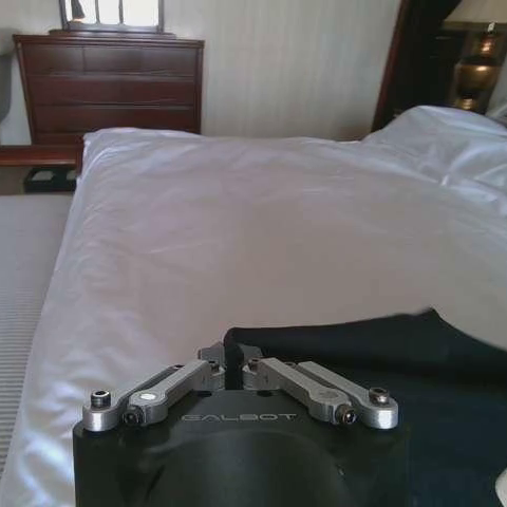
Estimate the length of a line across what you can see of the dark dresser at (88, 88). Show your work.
True size ≈ 112.0 cm
Opposite edges: (24, 88), (201, 88)
Size in pixels = 201 − 24 = 177 px
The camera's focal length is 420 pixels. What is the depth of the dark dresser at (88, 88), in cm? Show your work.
Distance = focal length × true size / size in pixels = 420 × 112.0 / 177 = 265.8 cm
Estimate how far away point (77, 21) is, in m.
2.82
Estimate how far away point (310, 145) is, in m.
1.44
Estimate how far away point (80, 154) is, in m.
1.40
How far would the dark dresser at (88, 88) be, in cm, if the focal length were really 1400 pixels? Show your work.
Distance = focal length × true size / size in pixels = 1400 × 112.0 / 177 = 885.9 cm
